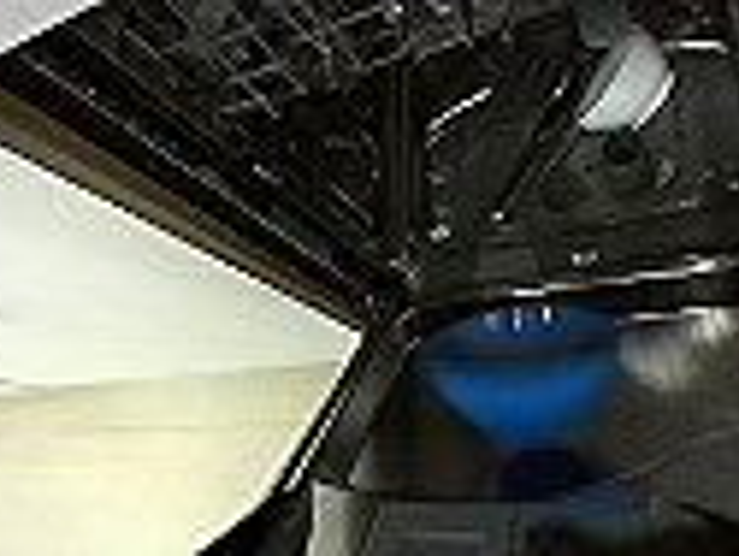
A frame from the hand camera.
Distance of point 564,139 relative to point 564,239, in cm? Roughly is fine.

Somewhere around 12 cm.

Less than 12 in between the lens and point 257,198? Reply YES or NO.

NO

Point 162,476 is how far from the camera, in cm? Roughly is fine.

About 127 cm.

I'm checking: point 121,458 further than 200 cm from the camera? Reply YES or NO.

NO

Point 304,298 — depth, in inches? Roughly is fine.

22 in.

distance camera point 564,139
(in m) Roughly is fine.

About 0.60 m from the camera.

